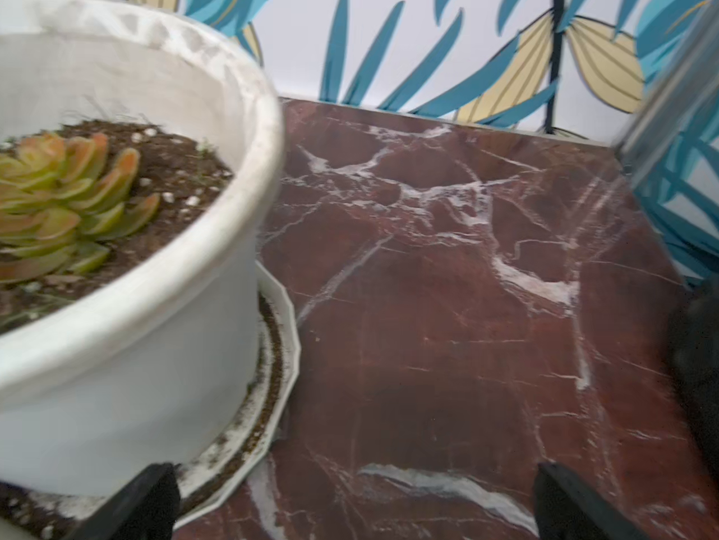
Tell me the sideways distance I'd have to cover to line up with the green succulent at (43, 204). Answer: left: 0.100 m
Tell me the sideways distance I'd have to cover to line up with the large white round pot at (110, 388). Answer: left: 0.066 m
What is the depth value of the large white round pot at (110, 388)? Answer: roughly 0.101 m
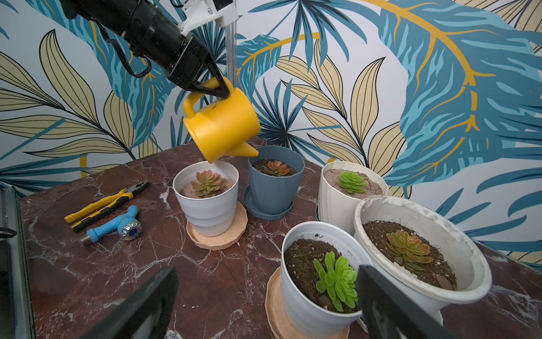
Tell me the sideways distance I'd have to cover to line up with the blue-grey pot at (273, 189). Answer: right: 0.014 m
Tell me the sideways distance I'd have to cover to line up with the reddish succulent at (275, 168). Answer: right: 0.019 m
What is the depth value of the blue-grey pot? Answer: roughly 0.418 m
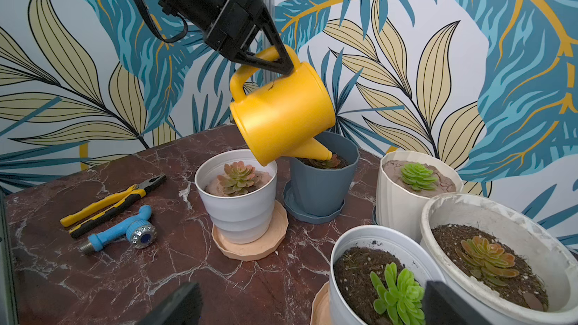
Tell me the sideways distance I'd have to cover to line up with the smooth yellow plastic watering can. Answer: left: 0.044 m
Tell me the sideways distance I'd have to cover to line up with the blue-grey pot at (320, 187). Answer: right: 0.014 m
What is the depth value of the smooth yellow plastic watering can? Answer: roughly 0.321 m
